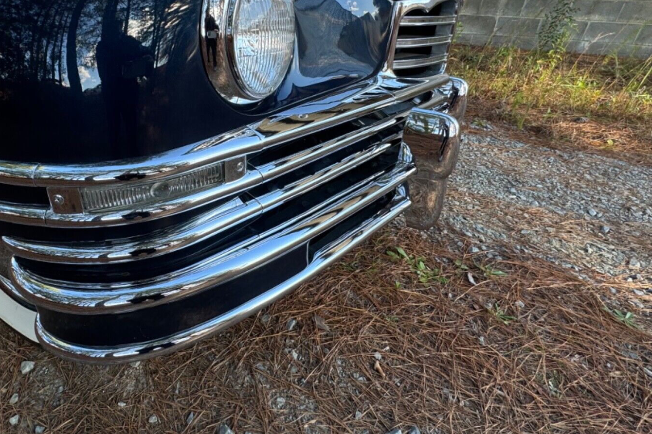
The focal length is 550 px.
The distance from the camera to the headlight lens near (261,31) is 0.697 m.
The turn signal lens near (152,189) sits 0.678 m from the camera.
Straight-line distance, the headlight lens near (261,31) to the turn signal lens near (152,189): 0.242 m.
